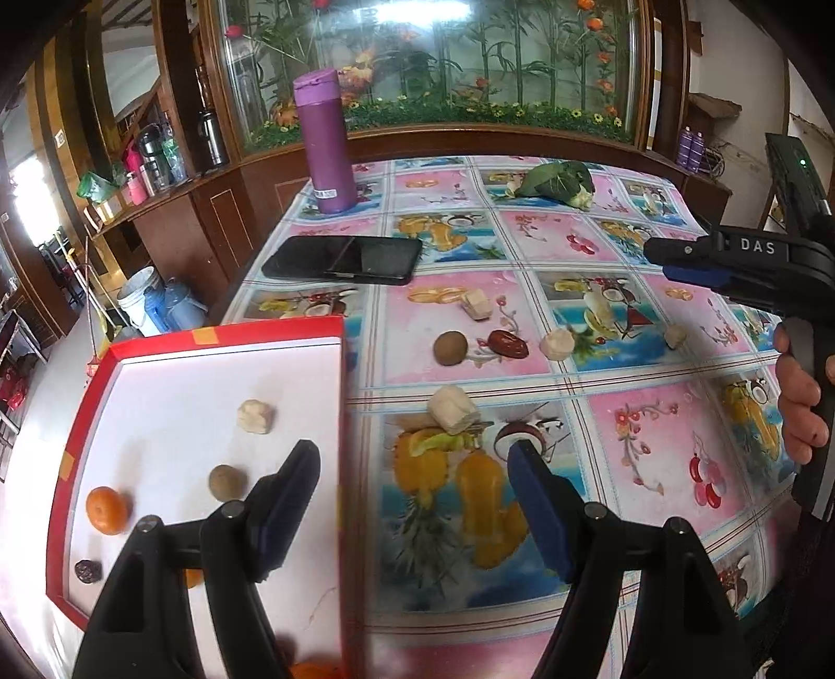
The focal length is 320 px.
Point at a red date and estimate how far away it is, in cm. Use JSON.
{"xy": [509, 345], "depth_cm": 22.8}
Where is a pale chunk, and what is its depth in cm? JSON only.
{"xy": [256, 417], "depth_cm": 18.7}
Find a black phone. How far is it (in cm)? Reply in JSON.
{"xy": [342, 260], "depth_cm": 31.4}
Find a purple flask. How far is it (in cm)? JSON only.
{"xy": [326, 141], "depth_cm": 35.0}
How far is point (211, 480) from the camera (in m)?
0.15
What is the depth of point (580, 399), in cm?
20.6
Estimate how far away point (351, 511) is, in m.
0.17
